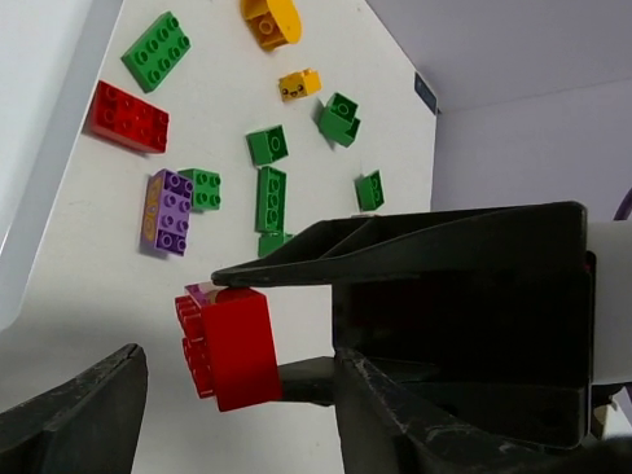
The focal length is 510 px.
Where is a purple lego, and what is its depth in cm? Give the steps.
Position in the image: (167, 192)
Edge pixels: (162, 250), (172, 172)
Span in the image = √((172 - 162)² + (250 - 172)²) = 79 px
Physical span ≈ 6.1 cm
Distance from the camera = focal length × physical span / span in the image = 510 × 6.1 / 79 = 39.4 cm
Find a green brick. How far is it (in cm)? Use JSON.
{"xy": [153, 56], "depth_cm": 39.0}
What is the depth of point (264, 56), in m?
0.52
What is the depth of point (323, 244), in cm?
21.5
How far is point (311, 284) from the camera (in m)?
0.17
